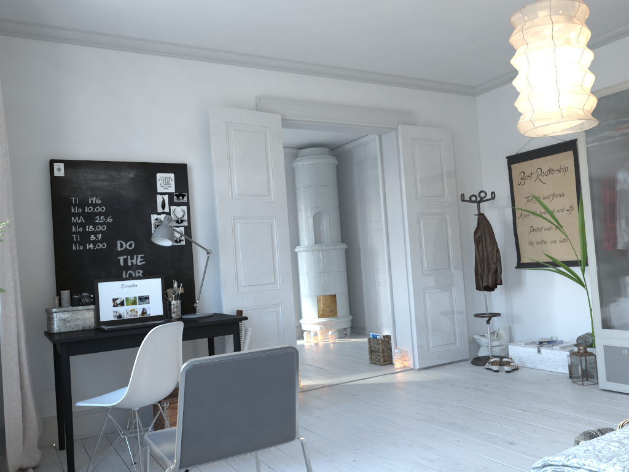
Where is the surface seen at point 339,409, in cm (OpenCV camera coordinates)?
(18, 119, 398)

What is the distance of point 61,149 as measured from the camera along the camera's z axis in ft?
12.4

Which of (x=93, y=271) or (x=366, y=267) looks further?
(x=366, y=267)

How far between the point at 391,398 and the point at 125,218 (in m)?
2.40

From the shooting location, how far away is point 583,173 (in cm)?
404

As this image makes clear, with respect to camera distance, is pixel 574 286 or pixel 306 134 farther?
pixel 306 134

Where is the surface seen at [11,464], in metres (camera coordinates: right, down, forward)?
(-1.60, 1.16, 2.88)

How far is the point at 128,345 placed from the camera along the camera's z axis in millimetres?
3239

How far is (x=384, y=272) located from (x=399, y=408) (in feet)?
12.1

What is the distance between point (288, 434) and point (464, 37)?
3653 mm

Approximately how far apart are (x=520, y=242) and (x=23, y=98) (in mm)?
4486

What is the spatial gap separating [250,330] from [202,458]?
2.18 m

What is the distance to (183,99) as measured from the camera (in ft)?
14.0

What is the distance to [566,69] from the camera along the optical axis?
7.43 ft

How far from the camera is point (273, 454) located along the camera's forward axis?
3123 millimetres

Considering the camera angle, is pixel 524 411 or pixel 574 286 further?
pixel 574 286

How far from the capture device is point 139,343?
3.27 metres

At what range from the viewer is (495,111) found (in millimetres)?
5652

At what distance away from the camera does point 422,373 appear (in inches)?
197

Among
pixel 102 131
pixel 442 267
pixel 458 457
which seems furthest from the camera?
pixel 442 267

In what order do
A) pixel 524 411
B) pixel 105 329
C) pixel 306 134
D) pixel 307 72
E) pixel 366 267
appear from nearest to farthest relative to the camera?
pixel 105 329, pixel 524 411, pixel 307 72, pixel 306 134, pixel 366 267

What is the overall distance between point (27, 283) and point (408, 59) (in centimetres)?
354

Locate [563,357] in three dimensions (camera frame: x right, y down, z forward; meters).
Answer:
(2.11, 0.95, 4.62)
